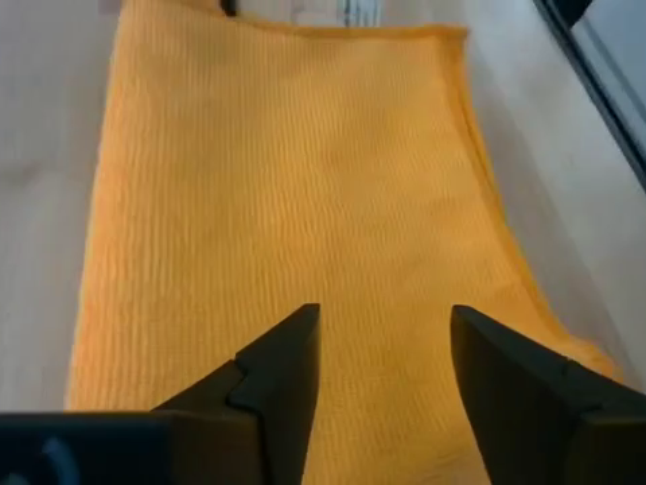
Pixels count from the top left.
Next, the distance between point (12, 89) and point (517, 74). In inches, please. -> I'd say 9.9 inches.
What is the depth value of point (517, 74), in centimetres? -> Maybe 25.4 centimetres.
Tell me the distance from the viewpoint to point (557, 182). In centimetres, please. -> Looks like 21.2 centimetres.
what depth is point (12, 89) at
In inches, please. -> Point (12, 89) sits about 6.5 inches away.
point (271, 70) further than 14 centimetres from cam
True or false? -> true
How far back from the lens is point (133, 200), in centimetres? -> 14.4 centimetres or so.
